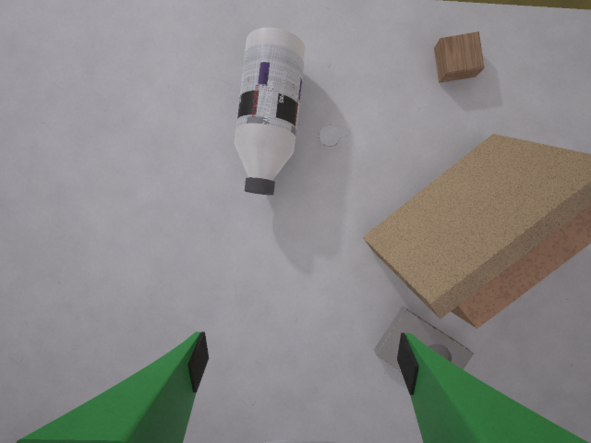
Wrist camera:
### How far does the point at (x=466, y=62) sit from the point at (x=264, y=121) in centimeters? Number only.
21

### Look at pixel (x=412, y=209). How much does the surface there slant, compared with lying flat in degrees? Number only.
55

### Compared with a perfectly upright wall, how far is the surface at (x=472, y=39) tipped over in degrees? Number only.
90

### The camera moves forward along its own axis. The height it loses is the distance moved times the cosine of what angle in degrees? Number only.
5

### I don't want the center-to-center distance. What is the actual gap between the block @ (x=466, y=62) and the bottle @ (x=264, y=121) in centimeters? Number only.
14

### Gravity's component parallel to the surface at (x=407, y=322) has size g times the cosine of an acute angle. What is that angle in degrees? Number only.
90

